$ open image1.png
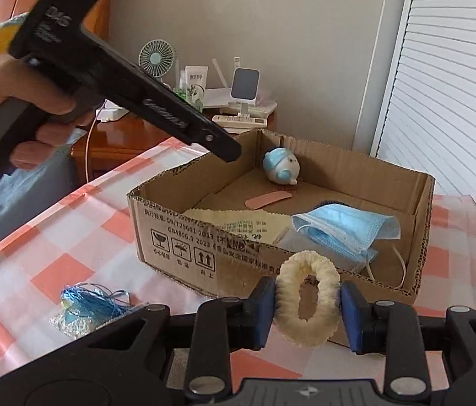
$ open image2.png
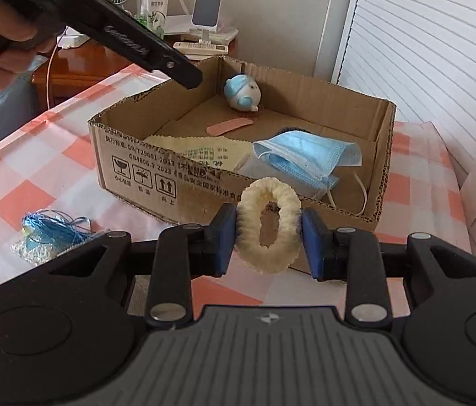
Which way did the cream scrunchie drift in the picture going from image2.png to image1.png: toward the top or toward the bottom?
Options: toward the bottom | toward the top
toward the bottom
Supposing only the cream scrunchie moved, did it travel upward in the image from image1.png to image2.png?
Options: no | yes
yes
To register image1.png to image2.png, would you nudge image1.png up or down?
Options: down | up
up
